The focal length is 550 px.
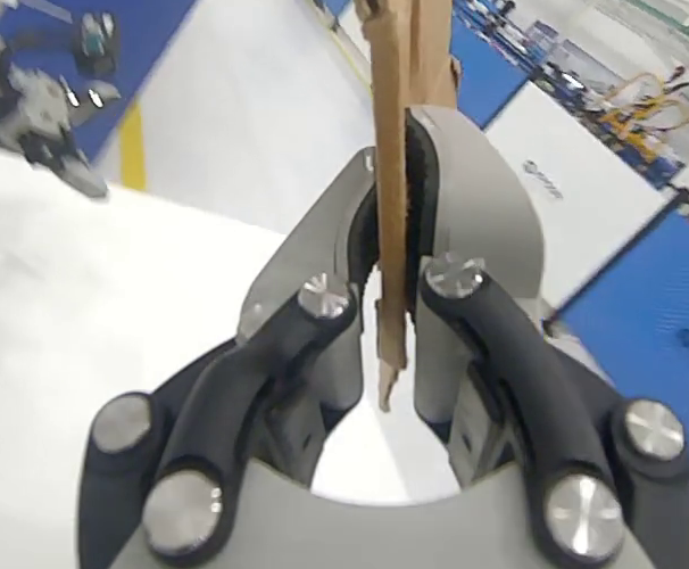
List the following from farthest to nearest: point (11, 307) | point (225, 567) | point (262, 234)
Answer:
point (262, 234) → point (11, 307) → point (225, 567)

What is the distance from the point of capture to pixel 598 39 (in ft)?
14.87

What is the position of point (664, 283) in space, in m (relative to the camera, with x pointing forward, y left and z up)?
(2.978, -1.799, -0.009)

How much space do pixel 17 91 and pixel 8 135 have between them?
4.2 centimetres

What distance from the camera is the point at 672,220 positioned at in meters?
2.96

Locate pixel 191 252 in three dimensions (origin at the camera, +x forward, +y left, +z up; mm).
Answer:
(857, 222, 49)

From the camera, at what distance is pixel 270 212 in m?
2.58

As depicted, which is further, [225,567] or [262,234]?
[262,234]

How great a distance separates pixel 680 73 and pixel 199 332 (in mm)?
4669

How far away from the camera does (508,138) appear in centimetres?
386.2

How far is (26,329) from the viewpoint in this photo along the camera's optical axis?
600mm

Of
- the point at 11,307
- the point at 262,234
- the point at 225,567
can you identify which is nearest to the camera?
the point at 225,567

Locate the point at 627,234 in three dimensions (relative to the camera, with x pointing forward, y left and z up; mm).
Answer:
(3171, -1721, 279)

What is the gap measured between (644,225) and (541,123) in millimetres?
1025

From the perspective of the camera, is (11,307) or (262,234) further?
(262,234)

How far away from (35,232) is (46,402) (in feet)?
0.73

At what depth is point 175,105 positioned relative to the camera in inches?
103.22

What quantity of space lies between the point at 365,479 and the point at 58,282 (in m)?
0.47

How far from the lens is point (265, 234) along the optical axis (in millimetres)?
1030

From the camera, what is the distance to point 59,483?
0.54 meters

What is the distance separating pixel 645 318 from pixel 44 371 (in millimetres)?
3194

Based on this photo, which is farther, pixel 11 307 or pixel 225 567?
pixel 11 307

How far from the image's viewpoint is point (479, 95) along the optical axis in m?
4.09
